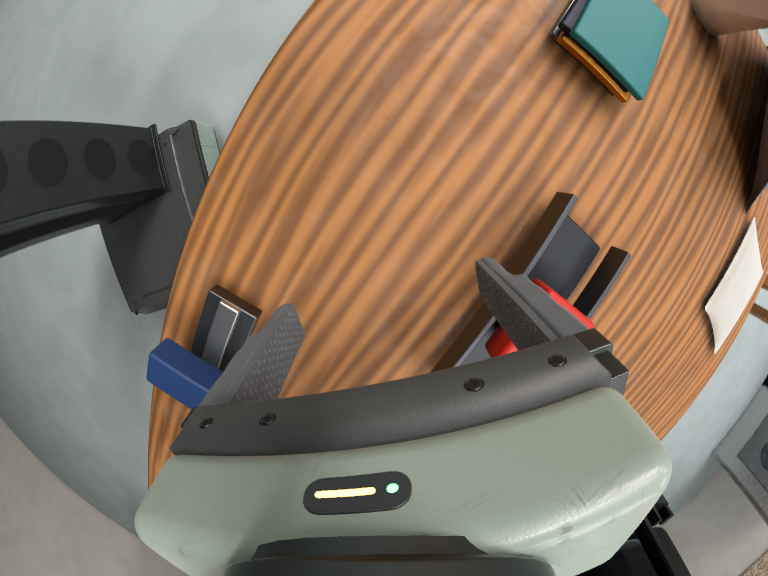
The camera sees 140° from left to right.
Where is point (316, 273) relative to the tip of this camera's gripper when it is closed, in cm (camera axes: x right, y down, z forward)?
(-6.8, -2.1, 11.8)

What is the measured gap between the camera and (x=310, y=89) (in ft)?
0.797

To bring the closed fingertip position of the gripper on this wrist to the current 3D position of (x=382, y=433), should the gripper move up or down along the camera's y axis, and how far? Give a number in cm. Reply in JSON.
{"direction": "down", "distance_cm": 2.2}

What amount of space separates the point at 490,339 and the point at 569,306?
7.8 cm

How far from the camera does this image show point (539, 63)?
23.1cm

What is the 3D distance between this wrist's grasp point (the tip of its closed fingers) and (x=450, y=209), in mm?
141

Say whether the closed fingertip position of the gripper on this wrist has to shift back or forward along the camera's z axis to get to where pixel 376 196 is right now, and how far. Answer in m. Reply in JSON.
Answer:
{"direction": "forward", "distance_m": 0.094}

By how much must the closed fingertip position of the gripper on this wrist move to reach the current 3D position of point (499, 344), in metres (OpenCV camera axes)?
(0.098, 0.041, 0.069)

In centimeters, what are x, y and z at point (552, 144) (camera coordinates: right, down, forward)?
(16.9, -14.4, 26.0)

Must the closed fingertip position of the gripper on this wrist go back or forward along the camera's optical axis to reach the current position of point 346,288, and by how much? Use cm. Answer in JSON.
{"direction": "forward", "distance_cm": 12.4}

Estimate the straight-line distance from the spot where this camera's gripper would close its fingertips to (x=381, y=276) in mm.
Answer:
122

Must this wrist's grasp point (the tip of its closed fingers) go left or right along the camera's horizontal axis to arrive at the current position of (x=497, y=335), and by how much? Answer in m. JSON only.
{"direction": "right", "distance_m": 0.099}

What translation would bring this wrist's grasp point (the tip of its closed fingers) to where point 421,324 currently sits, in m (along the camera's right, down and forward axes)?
(0.038, 0.031, 0.139)

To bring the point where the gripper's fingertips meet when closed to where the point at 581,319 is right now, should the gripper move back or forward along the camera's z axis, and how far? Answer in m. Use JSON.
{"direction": "forward", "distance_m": 0.048}

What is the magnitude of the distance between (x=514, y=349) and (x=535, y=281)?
2.43 inches

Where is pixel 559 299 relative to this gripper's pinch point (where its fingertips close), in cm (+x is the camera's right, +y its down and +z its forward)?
(14.1, 0.2, 4.2)

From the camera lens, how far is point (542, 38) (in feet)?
0.721

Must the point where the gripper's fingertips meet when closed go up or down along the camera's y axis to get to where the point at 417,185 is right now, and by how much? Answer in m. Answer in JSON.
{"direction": "up", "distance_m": 0.101}

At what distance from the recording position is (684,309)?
12.93 inches
